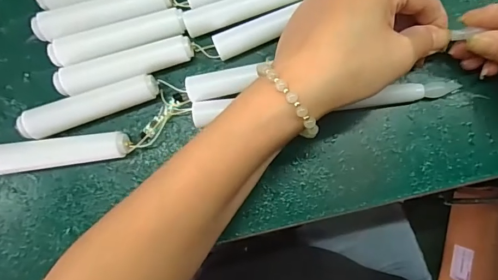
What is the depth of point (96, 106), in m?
0.257
